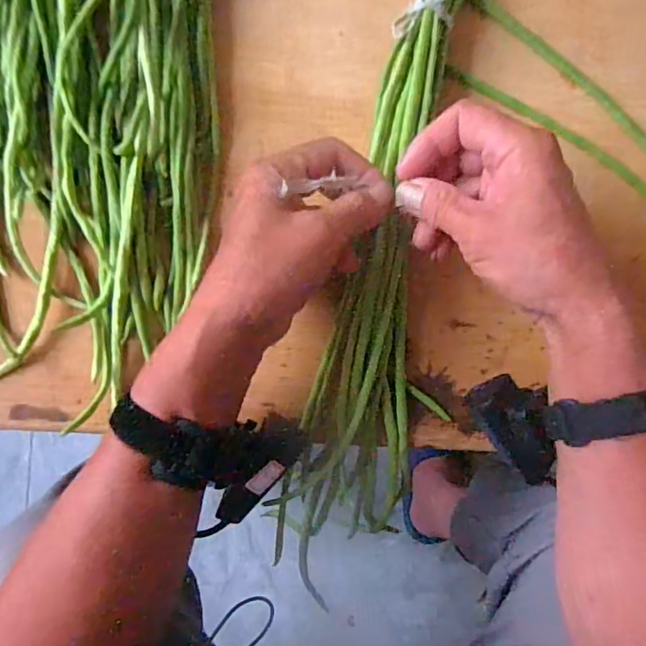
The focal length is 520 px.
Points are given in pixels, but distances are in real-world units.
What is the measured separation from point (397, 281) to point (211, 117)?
0.579ft

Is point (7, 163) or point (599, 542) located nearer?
point (599, 542)

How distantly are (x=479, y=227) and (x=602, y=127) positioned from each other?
0.199 metres

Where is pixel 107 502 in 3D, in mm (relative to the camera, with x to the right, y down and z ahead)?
(-112, 96, 272)

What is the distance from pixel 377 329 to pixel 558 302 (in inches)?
5.01

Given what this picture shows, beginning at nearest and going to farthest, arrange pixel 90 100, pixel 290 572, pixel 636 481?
pixel 636 481 → pixel 90 100 → pixel 290 572

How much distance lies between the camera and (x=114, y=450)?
28.3 centimetres

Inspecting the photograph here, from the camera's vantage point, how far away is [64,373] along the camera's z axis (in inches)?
15.04

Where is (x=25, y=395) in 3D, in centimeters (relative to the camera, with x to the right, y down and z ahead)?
(-21.0, 5.5, 38.0)

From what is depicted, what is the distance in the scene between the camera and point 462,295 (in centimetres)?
38.6

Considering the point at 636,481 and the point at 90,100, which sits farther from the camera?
the point at 90,100

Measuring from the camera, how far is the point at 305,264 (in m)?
0.291

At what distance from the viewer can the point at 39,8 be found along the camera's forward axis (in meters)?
0.386

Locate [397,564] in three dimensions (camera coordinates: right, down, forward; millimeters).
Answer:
(120, 388, 786)

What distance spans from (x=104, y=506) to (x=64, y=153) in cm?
24.3

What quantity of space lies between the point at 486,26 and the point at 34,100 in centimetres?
32.4

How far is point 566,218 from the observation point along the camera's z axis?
26.5 centimetres

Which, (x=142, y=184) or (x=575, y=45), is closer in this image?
(x=142, y=184)

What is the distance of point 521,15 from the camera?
42.6 cm

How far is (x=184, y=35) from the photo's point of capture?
0.392 metres

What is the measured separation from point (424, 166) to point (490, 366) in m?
0.154

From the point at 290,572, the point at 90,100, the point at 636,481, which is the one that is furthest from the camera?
the point at 290,572

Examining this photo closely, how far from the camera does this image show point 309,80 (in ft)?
1.341
